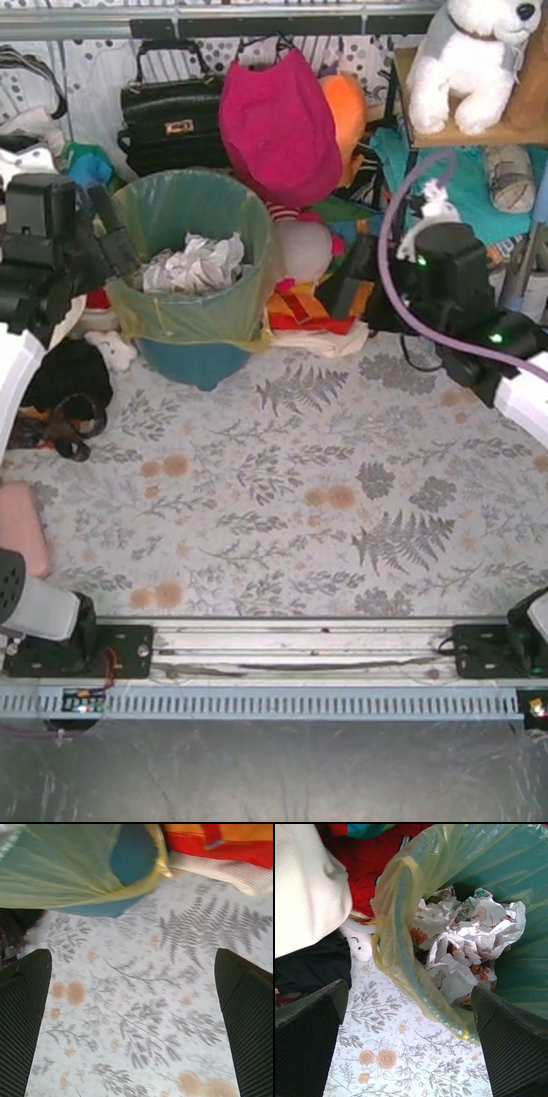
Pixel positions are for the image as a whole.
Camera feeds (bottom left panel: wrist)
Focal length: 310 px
(1) Could you estimate how far the bag @ (19, 854) is from the fingertips of the gripper? Give it in cm.
Solution: 14.5 cm
